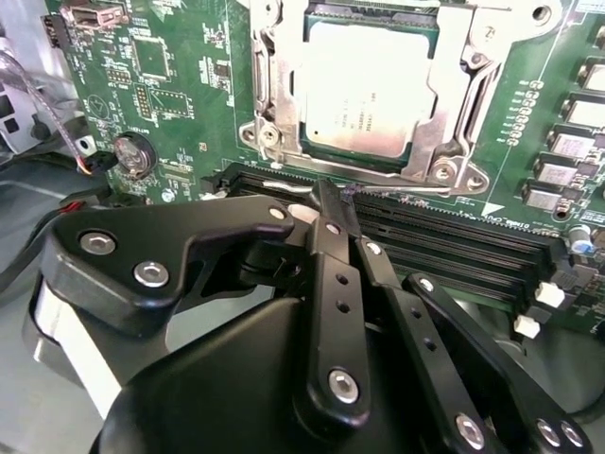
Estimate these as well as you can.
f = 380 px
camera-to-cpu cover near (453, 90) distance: 12 centimetres
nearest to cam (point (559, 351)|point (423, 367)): point (423, 367)
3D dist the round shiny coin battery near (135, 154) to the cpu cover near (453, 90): 15 centimetres
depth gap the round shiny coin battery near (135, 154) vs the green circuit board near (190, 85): 3 centimetres
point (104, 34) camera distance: 16 centimetres
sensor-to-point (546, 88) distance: 11 centimetres
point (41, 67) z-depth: 20 centimetres
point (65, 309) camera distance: 7 centimetres
